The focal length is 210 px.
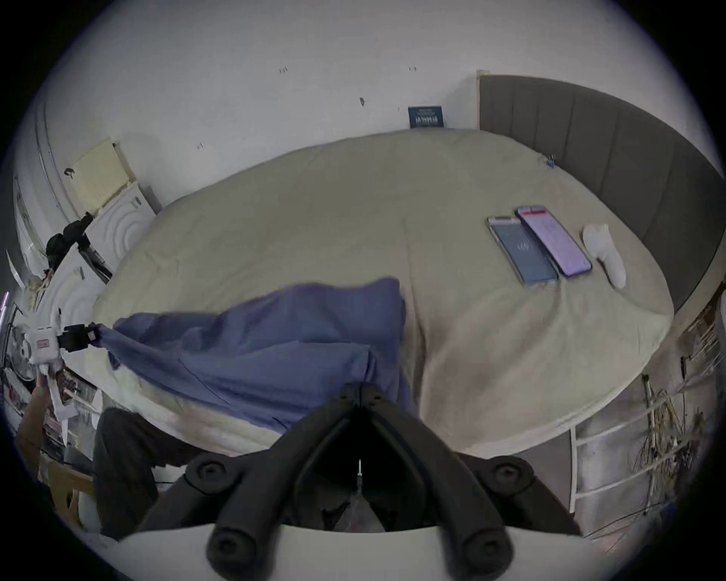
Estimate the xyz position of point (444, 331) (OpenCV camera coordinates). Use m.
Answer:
(0.086, 0.043, 0.215)

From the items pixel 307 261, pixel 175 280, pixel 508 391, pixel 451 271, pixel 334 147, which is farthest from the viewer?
pixel 334 147

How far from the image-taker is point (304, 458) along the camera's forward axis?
0.167 feet

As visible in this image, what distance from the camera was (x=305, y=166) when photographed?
648 mm

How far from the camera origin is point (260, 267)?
1.087 ft

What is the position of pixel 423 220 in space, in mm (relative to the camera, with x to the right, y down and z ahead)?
(99, -115, 333)

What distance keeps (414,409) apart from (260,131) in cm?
131.1

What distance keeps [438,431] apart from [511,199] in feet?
1.352

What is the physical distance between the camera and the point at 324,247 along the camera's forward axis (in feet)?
1.089

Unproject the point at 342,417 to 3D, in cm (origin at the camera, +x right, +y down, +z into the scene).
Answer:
(-0.8, 5.0, 7.6)

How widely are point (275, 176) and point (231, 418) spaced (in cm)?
73.5

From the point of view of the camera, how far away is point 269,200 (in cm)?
50.4

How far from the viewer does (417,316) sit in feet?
0.762

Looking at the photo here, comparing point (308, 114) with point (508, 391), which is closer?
point (508, 391)

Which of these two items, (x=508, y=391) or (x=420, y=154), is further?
(x=420, y=154)

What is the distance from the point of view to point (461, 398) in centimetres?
17.1

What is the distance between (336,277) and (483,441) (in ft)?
0.840

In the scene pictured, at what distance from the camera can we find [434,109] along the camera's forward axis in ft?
2.609

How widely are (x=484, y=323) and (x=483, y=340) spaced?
20 mm

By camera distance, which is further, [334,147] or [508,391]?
[334,147]

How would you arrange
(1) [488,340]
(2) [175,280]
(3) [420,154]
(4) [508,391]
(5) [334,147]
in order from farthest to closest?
(5) [334,147]
(3) [420,154]
(2) [175,280]
(1) [488,340]
(4) [508,391]

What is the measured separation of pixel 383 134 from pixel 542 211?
804 mm

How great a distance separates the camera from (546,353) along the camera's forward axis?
171 millimetres
